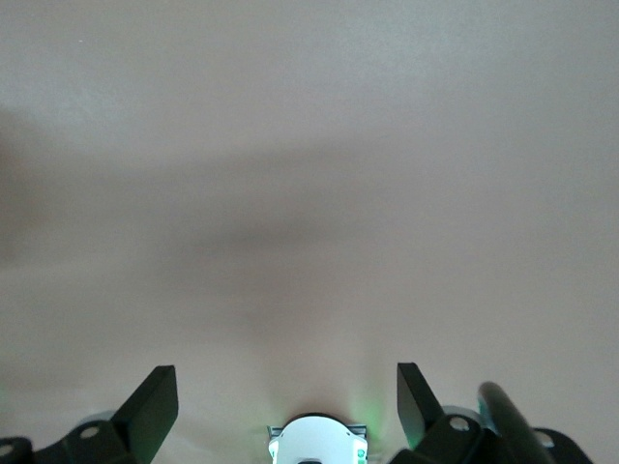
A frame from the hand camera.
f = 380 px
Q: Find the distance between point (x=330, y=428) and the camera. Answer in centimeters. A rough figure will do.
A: 68 cm
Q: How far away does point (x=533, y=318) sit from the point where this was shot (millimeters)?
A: 596 mm
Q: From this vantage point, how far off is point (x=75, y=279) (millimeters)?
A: 647 mm
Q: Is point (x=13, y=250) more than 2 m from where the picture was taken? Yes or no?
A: no
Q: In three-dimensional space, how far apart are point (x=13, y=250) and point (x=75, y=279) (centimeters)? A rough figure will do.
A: 11 cm
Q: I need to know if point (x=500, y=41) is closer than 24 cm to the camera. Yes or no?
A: no
